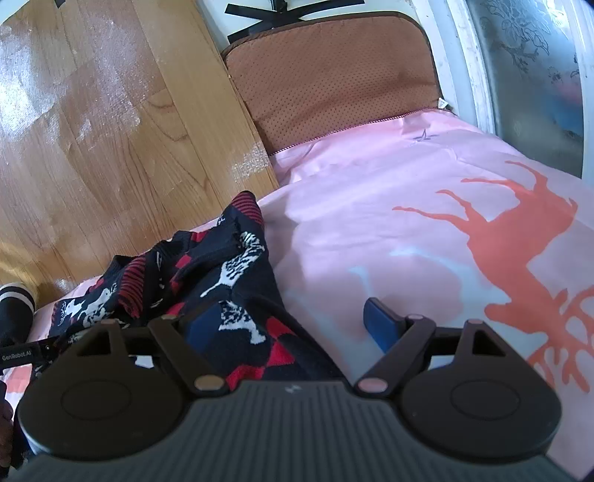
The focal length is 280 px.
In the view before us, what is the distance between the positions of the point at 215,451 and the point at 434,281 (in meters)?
0.14

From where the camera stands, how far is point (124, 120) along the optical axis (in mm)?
281

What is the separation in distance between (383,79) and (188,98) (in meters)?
0.27

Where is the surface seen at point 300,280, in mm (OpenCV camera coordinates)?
(0, 24, 185)

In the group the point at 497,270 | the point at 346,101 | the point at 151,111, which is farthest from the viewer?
the point at 346,101

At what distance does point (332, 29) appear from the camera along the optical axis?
0.982 ft

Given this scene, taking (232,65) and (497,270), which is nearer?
(497,270)

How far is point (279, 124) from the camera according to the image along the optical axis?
0.35 metres

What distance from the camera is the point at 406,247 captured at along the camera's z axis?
0.569 feet

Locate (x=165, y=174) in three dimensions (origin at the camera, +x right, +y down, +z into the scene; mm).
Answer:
(-175, -91, 322)

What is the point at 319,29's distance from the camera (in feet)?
0.97

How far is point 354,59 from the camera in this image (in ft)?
1.06

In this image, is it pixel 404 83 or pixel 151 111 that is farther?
pixel 404 83

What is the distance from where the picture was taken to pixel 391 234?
0.19m

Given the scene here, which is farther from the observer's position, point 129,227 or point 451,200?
point 129,227

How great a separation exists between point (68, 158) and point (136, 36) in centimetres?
19.6

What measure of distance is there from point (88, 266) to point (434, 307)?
47.1 centimetres

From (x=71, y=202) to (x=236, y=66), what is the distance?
1.024 ft

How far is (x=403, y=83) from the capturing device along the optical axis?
352mm

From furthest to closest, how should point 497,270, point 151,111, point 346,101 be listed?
point 346,101 → point 151,111 → point 497,270

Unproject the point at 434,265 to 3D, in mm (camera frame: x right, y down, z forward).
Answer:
(80, 12, 151)

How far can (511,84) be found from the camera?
277 millimetres

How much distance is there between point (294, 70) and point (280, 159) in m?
0.13
